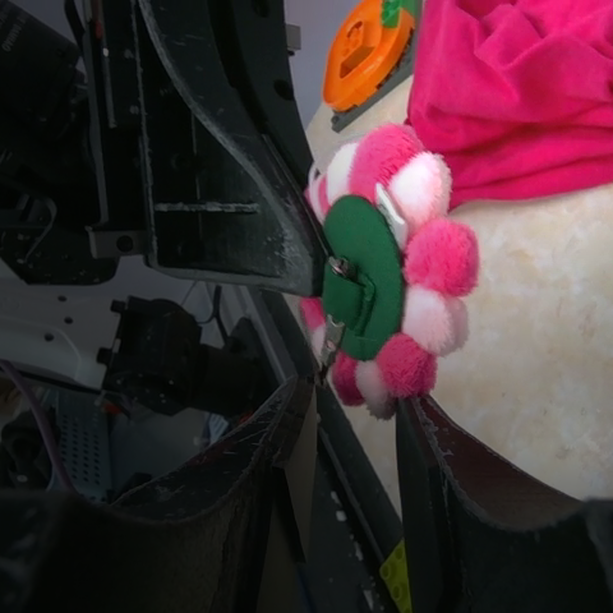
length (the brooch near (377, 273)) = 7 cm
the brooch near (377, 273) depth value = 13 cm
